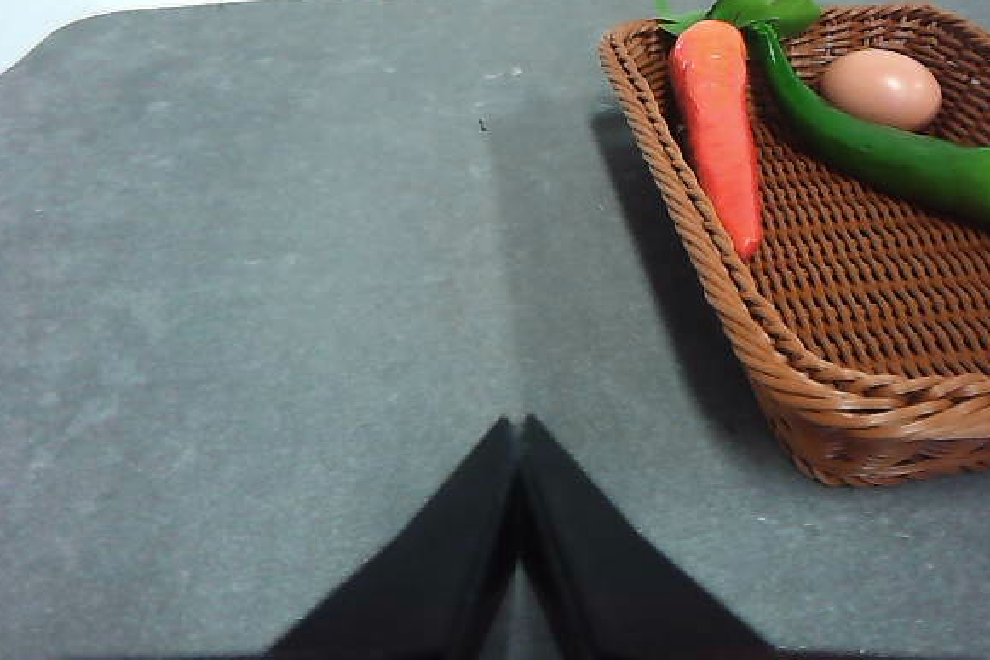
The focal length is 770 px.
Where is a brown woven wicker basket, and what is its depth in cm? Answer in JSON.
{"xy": [886, 323], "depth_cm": 29.7}
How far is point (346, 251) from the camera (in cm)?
37.1
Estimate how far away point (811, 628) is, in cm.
21.4
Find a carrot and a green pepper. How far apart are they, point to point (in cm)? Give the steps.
Carrot: at (707, 58), depth ≈ 38.2 cm
Green pepper: at (980, 183), depth ≈ 32.3 cm
Offset in the image plane ≈ 11.9 cm
Depth offset = 38.2 - 32.3 = 5.9 cm
Straight-line distance = √(offset in the image plane² + depth offset²) = √(11.9² + 5.9²) = 13.3 cm
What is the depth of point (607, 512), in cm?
9.0
